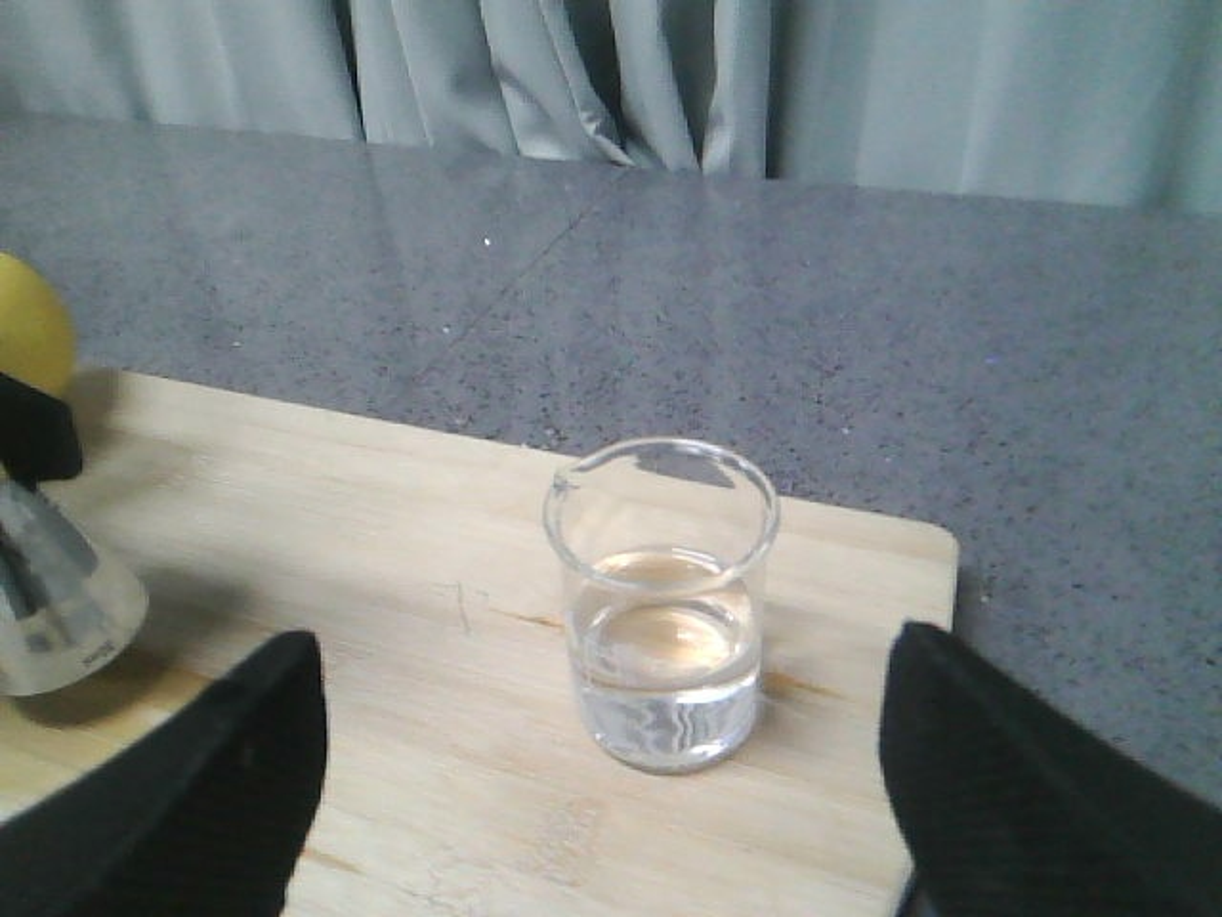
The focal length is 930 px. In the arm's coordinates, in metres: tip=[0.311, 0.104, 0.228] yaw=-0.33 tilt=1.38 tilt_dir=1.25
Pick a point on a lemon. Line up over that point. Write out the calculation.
Lemon: at (35, 323)
Going straight down, the gripper lands: below the picture
Error right in the picture ≈ -0.192 m
Error up in the picture ≈ 0.206 m
Picture right, in the arm's axes = (cos(yaw), sin(yaw)) = (cos(-0.33), sin(-0.33)) = (0.946, -0.324)
Picture up, in the arm's axes = (-sin(yaw), cos(yaw)) = (0.324, 0.946)
Move = error right * picture right + error up * picture up = -0.192 * (0.946, -0.324) + 0.206 * (0.324, 0.946) = (-0.115, 0.257) m
Target = tip + move = (0.311, 0.104) + (-0.115, 0.257) = (0.196, 0.361) m
Length of the move = sqrt((-0.115)^2 + 0.257^2) = 0.282 m
Lined up already (within 0.02 m)? 0.282 >= 0.02, so no
